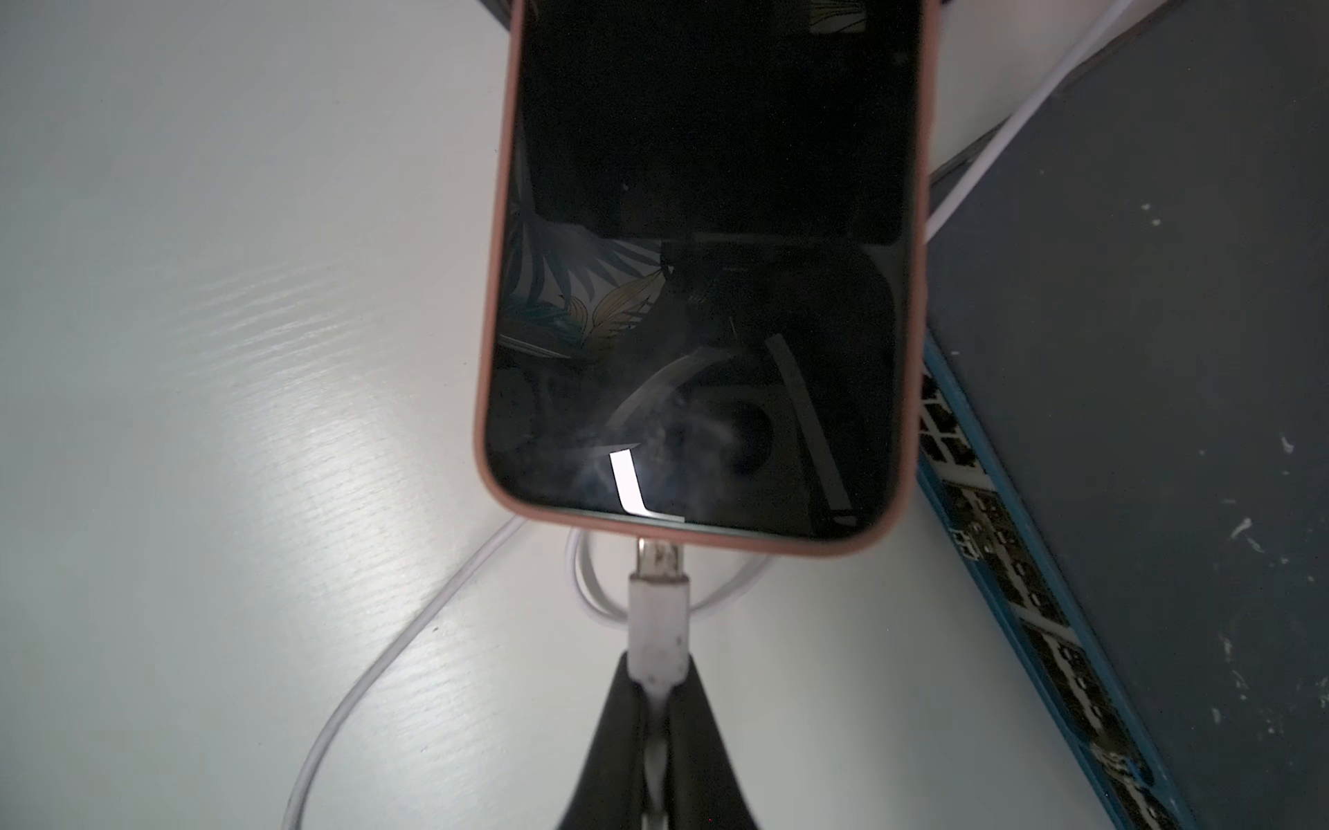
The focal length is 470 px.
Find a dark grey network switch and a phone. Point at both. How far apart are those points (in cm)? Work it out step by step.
Dark grey network switch: at (1152, 321), depth ≈ 16.5 cm
Phone: at (706, 251), depth ≈ 7.7 cm
Gap in the image plane ≈ 16.9 cm
Depth gap = 16.5 - 7.7 = 8.8 cm
Straight-line distance = √(gap in the image plane² + depth gap²) = √(16.9² + 8.8²) = 19.1 cm
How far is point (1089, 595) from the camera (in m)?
0.163
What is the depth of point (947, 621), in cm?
20.3
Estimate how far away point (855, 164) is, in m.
0.073
